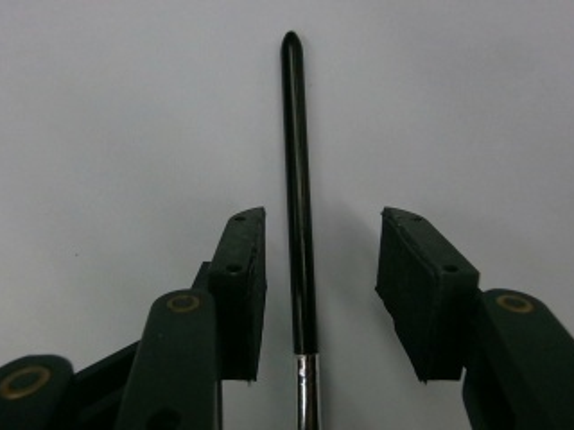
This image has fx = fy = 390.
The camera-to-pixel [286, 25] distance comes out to 0.131m.
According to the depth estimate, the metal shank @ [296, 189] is 0.122m from the camera.
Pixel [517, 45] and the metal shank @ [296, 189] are 0.088m apart.
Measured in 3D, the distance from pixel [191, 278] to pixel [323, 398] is 0.056m.
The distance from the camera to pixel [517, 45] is 0.128m.
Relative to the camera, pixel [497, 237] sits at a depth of 0.122m.
